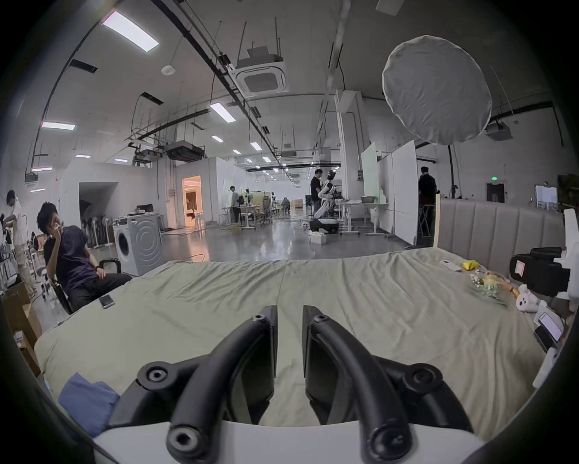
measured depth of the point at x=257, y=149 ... 7.31 m
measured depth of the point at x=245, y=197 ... 6.71 m
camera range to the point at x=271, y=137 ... 7.53 m
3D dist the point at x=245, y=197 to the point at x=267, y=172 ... 1.58 m
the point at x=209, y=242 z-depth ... 4.05 m
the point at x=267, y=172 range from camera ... 7.26 m
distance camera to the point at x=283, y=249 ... 3.15 m
